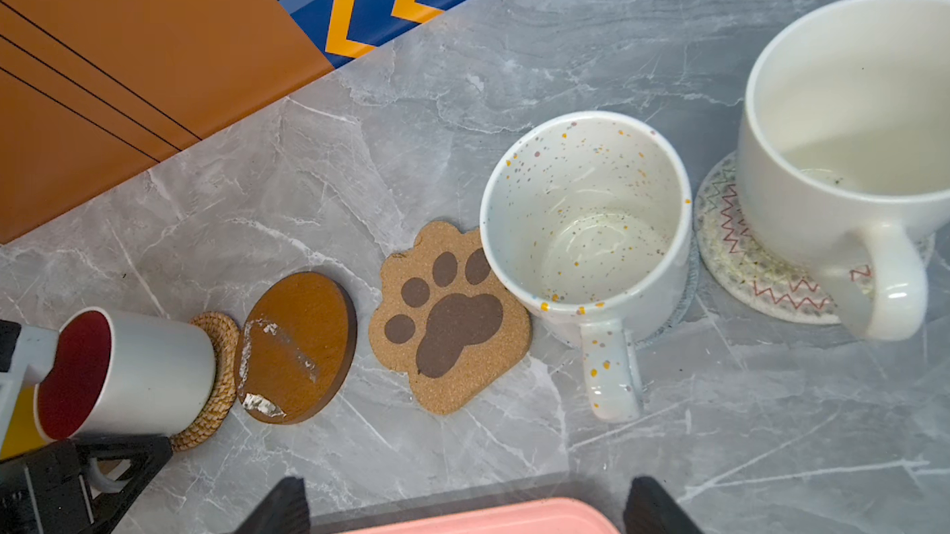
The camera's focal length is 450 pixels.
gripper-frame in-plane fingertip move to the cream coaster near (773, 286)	right 16.1 cm, then down 4.0 cm
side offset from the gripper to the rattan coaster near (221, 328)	left 21.1 cm
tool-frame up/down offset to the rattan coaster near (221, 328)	down 15.0 cm
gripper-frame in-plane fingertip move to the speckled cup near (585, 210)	right 7.3 cm, then down 2.3 cm
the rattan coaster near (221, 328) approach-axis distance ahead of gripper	25.7 cm
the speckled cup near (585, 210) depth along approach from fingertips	19.7 cm
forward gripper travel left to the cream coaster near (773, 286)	14.0 cm
